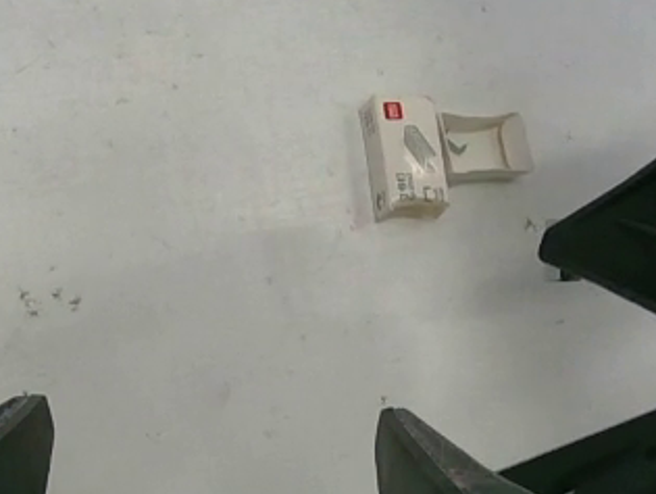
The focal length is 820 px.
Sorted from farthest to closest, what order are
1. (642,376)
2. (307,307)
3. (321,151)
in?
1. (642,376)
2. (321,151)
3. (307,307)

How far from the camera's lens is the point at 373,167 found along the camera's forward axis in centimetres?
37.1

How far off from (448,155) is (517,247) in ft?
0.201

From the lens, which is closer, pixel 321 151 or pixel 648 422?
pixel 321 151

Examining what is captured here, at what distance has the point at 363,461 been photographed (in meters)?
0.337

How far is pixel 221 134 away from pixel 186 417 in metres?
0.119

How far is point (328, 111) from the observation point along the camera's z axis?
0.375 metres

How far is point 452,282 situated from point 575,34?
0.572ft

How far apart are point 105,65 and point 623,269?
20.8 cm

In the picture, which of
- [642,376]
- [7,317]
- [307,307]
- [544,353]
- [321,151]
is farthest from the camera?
[642,376]

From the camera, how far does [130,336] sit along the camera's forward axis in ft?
0.988

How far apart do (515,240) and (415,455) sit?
306 mm

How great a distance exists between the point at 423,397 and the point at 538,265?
98 mm

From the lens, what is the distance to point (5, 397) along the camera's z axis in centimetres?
27.3

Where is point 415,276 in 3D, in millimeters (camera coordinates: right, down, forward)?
(38, 14, 375)

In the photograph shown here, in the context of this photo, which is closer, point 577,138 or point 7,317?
point 7,317

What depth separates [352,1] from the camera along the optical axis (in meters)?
0.399

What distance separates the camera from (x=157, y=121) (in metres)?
0.331

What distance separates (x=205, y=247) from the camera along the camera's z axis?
32.7cm

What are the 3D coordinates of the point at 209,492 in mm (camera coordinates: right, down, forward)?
(-45, 93, 300)

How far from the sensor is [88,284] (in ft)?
0.980

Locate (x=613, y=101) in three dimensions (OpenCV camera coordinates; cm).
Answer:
(15.4, -7.8, 47.3)

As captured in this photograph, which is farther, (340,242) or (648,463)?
(648,463)
